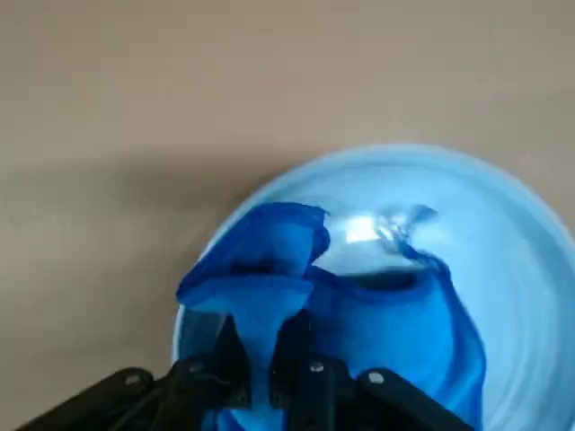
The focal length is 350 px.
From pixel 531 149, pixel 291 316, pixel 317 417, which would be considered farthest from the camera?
pixel 531 149

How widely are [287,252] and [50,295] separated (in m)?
0.130

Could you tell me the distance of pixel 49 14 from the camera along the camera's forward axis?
0.533 feet

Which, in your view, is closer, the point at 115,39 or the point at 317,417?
the point at 317,417

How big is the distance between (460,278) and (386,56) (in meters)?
0.117

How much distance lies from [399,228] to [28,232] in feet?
0.610

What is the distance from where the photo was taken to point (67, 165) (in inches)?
6.72

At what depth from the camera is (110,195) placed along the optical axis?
173 mm

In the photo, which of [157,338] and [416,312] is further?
[157,338]

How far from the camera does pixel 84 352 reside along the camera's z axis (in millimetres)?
181

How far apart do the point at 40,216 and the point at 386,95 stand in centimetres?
18.3

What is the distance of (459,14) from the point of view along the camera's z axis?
0.167 meters

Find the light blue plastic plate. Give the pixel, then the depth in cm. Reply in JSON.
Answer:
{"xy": [503, 268], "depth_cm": 17.1}

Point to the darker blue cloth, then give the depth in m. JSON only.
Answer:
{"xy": [378, 314], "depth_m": 0.151}

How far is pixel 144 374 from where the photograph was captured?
0.098 m

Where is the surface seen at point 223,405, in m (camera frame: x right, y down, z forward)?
(-0.021, 0.059, 0.109)

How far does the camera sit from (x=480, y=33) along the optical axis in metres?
0.168

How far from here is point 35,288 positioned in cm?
17.7

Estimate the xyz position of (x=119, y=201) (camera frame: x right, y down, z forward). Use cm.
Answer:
(-8.6, -0.9, 17.3)
